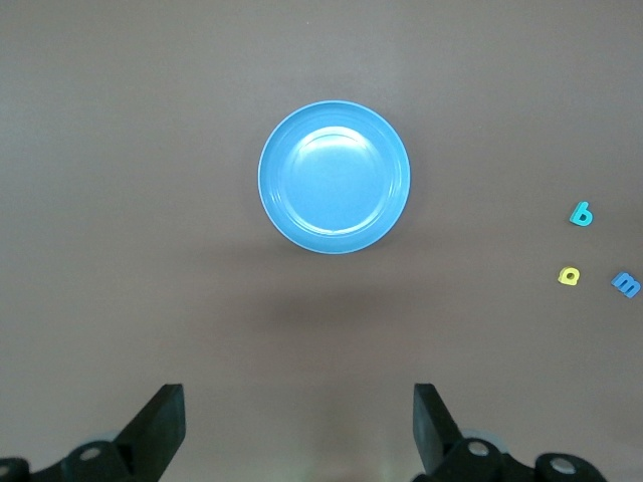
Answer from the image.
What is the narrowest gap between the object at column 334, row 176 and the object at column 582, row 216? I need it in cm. 23.1
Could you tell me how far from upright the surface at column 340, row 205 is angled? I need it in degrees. 88
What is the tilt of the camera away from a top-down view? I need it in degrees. 12
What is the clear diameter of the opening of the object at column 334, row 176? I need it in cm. 18.5
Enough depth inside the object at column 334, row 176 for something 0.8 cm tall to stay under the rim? yes
